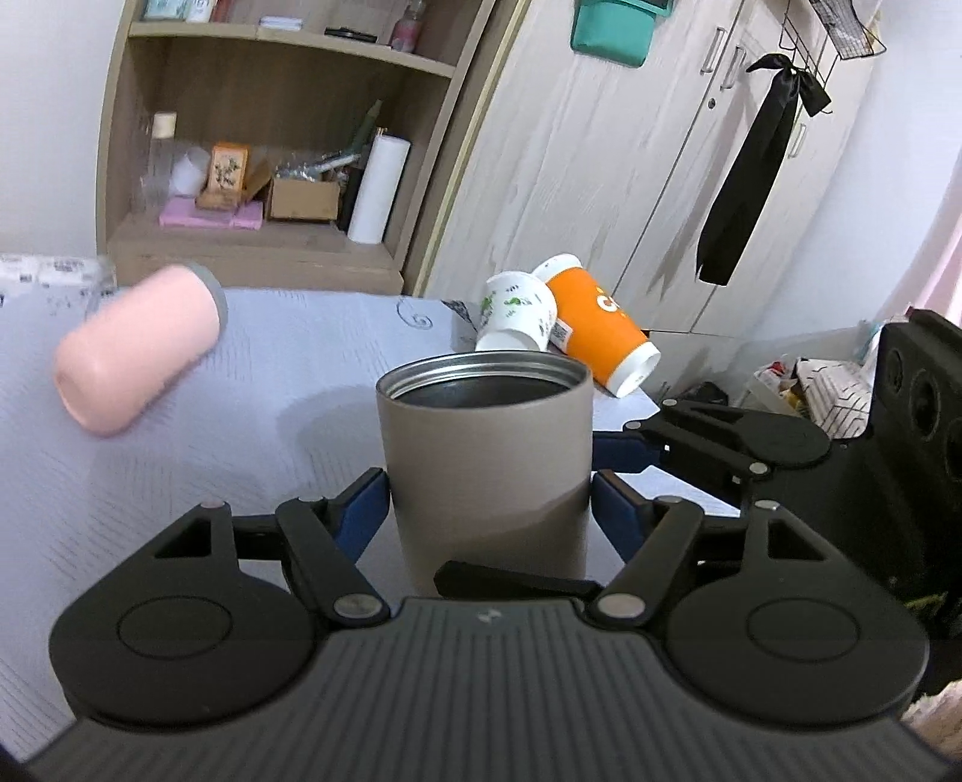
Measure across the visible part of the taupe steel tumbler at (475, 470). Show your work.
Real span ~ 6.1 cm
Endpoints: (389, 480), (591, 458)
Apparent span = sqrt((591 - 389)**2 + (480 - 458)**2) = 203 px
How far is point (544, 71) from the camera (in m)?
0.509
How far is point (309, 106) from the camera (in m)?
0.685
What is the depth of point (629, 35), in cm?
47.6
